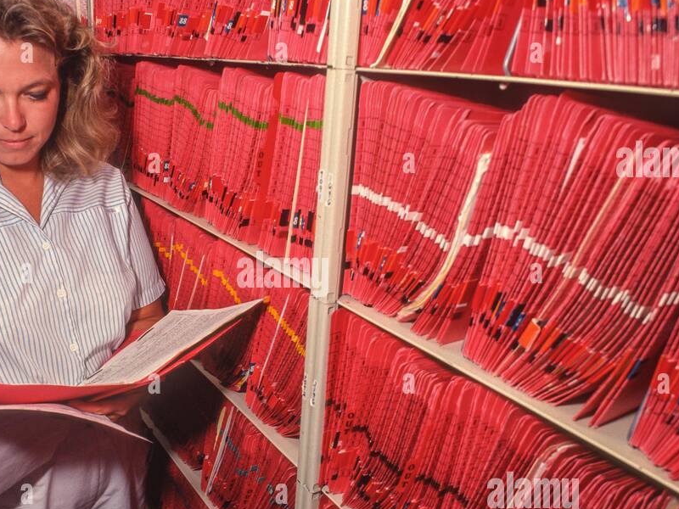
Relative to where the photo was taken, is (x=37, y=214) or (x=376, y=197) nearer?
(x=376, y=197)

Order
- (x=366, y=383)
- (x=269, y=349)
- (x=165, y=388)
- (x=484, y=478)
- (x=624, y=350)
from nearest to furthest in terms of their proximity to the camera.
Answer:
(x=624, y=350) → (x=484, y=478) → (x=366, y=383) → (x=269, y=349) → (x=165, y=388)

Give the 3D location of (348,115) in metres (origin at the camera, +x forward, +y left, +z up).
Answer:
(1.19, -0.01, 0.24)

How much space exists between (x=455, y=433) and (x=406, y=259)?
30 cm

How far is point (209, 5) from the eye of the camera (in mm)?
1588

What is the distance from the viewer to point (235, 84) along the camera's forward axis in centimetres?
149

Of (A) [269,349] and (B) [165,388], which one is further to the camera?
(B) [165,388]

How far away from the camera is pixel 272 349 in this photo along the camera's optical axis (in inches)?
57.6

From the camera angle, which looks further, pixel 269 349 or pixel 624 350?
pixel 269 349

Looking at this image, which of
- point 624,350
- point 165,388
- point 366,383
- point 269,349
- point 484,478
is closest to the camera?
point 624,350

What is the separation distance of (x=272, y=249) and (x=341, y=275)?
20 cm

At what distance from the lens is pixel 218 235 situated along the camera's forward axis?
61.9 inches

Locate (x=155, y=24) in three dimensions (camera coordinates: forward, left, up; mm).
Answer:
(1797, 492, 611)

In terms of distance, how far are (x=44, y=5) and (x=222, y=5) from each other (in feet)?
1.24

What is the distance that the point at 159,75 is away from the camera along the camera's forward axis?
1788 mm

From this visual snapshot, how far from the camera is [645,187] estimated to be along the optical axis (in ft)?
2.66

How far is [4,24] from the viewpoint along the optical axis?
4.23ft

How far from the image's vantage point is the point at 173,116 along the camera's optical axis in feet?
5.76

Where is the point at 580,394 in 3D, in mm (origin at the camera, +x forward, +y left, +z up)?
(929, -329, -193)

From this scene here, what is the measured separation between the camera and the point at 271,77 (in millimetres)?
1549

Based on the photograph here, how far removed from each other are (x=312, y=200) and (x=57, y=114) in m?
0.67

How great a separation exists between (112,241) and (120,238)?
0.04m

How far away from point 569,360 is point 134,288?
1031 mm
